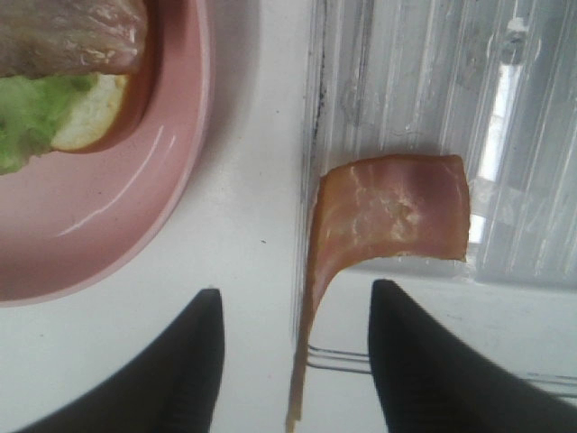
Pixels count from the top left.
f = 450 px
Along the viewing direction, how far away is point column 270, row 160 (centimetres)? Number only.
17.5

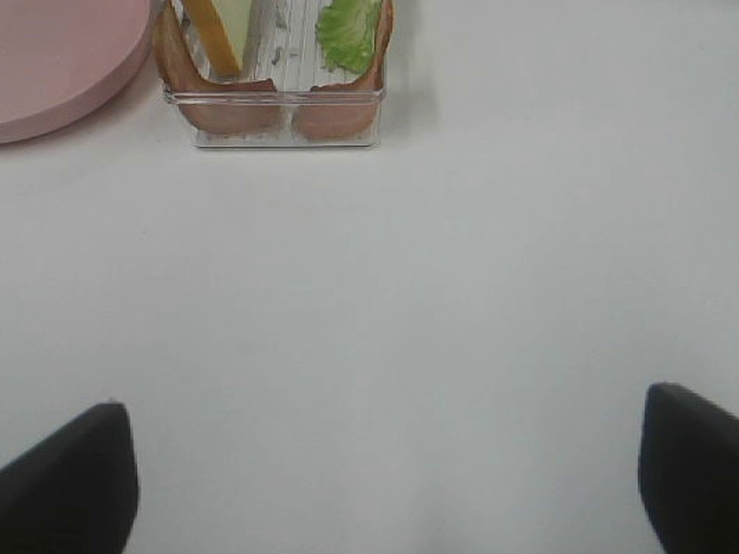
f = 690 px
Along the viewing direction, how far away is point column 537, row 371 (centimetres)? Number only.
35.3

